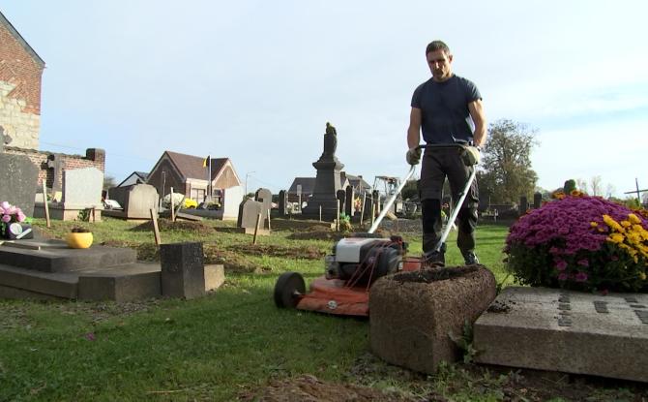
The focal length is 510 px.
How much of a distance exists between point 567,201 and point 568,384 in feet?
7.85

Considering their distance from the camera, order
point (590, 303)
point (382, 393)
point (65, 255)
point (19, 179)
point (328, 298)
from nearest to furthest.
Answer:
point (382, 393), point (590, 303), point (328, 298), point (65, 255), point (19, 179)

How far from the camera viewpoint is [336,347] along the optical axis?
3.20 m

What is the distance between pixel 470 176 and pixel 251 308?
2.23 meters

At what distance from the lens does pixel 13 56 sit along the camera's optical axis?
25.4 metres

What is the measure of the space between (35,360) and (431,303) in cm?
230

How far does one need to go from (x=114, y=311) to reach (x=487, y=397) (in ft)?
11.6

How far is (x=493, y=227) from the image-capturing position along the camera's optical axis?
2631 centimetres

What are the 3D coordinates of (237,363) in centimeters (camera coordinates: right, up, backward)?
(-48, -90, -286)

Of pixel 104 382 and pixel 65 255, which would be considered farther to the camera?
pixel 65 255

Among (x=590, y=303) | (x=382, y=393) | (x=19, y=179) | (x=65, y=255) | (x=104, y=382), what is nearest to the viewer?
(x=382, y=393)

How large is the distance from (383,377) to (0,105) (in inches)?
1068

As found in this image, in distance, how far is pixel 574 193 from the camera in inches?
190

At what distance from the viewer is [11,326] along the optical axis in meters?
4.13

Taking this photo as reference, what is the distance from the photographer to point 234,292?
5.45m

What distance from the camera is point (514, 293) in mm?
3586

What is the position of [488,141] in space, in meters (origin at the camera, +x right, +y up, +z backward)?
(15.58, 5.58, -48.53)

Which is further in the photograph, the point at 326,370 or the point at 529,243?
the point at 529,243

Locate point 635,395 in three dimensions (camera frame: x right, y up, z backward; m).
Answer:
(1.42, -0.88, -2.33)

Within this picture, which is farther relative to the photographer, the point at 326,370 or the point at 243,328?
the point at 243,328

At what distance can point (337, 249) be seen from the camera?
415 cm

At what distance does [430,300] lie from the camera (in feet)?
8.45

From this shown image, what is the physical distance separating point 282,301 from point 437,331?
1932 mm
